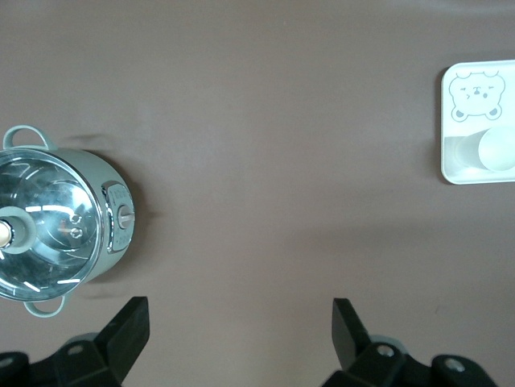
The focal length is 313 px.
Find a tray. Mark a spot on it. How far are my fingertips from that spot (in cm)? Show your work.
Where the fingertips would meet: pixel (240, 315), depth ≈ 16.4 cm
Tray: pixel (503, 113), depth ≈ 57.8 cm
Forward = object depth - fingertip depth = 57.8 - 16.4 = 41.4 cm
Right of the fingertips ≈ 46.5 cm
Down from the fingertips ≈ -21.9 cm
Straight-line distance = √(forward² + right² + down²) = √(41.4² + 46.5² + (-21.9)²) = 66.0 cm
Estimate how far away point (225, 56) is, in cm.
57.9
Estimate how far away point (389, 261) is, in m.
0.61
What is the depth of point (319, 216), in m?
0.60
